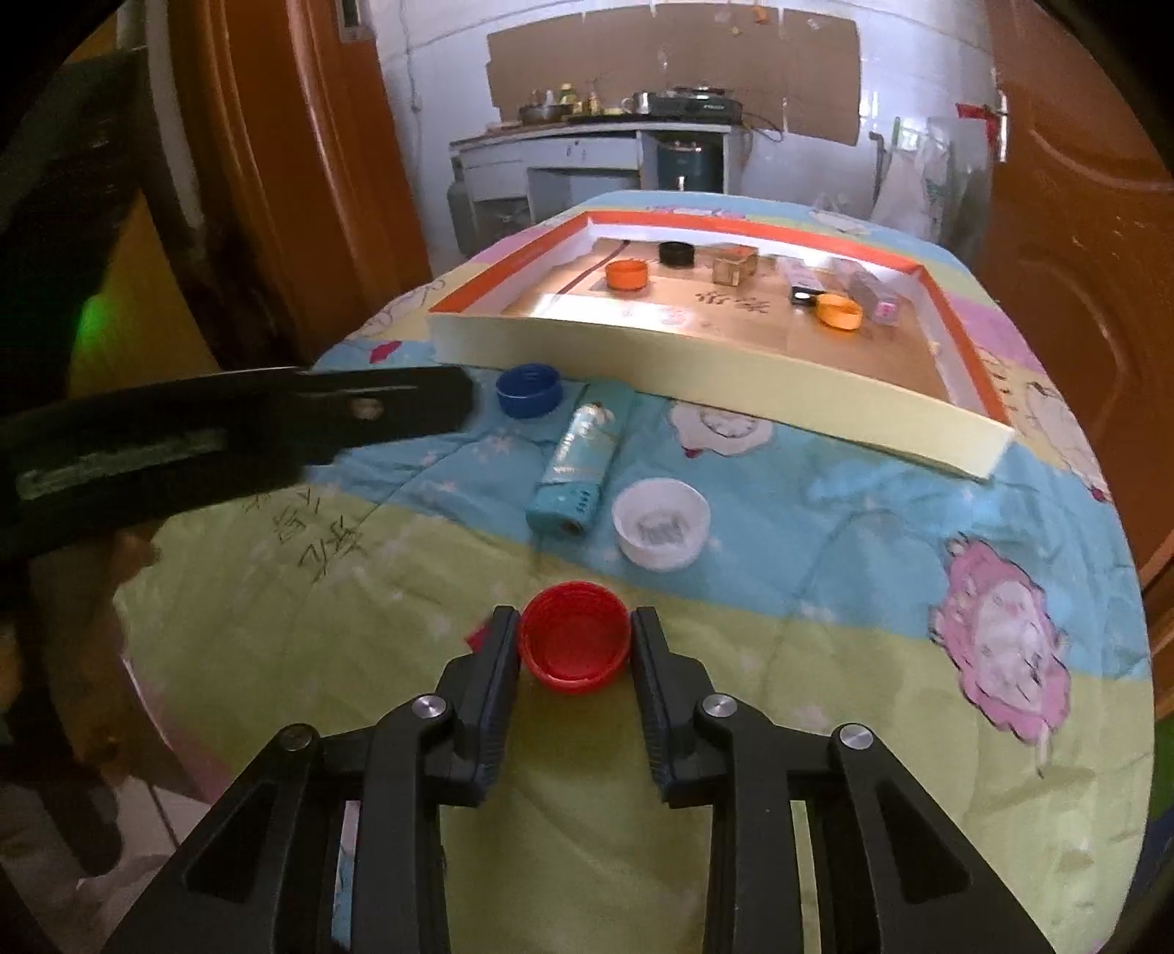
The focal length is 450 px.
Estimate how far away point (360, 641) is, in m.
0.14
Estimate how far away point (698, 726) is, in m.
0.07
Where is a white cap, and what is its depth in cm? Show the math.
Pixel: (662, 518)
Edges: (613, 525), (709, 525)
Apparent size = 709 - 613 = 96 px
Physical size ≈ 3.0 cm
Depth = focal length * physical size / apparent size = 450 * 3.0 / 96 = 14.1 cm
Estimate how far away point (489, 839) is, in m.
0.09
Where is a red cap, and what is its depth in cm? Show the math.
Pixel: (577, 630)
Edges: (574, 581), (574, 693)
Apparent size = 693 - 581 = 112 px
Physical size ≈ 3.0 cm
Depth = focal length * physical size / apparent size = 450 * 3.0 / 112 = 12.1 cm
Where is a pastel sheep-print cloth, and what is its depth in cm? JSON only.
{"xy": [890, 555], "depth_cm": 13.2}
